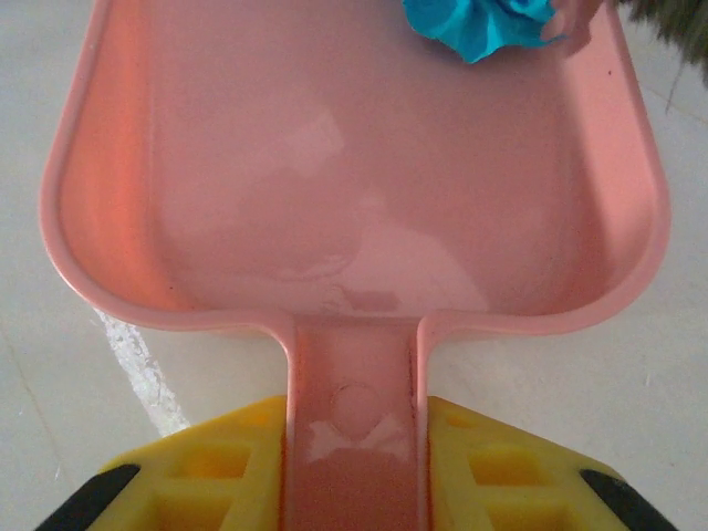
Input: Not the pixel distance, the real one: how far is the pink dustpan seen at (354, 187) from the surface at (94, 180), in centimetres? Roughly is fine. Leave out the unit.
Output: 7
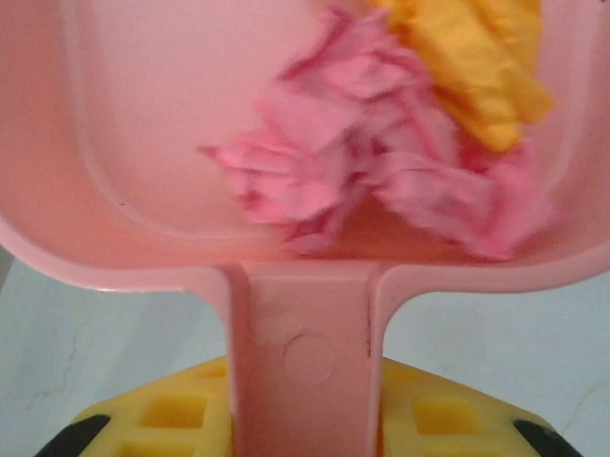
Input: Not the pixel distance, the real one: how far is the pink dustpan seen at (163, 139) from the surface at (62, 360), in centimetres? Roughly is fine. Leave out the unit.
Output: 59
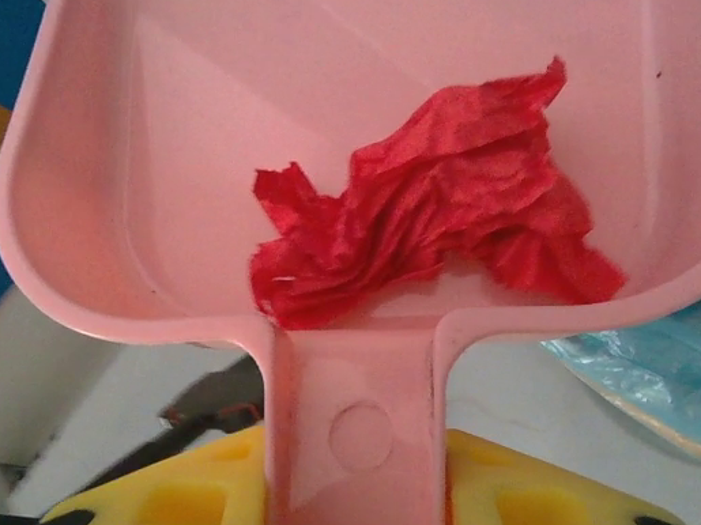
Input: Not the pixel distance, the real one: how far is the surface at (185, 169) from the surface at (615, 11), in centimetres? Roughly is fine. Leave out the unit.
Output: 11
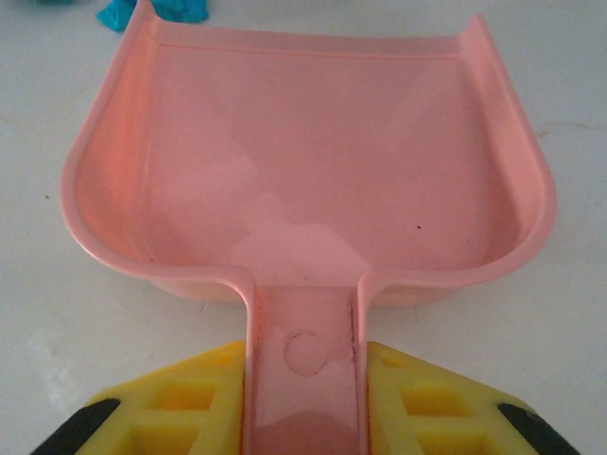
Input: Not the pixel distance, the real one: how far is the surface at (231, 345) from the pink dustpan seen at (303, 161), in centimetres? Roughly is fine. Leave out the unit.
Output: 8
